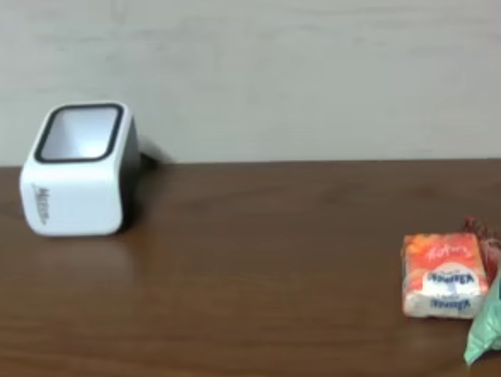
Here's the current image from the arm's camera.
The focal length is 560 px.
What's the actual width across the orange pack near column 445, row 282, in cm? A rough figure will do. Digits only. 5
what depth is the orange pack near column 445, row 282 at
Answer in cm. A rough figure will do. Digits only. 36
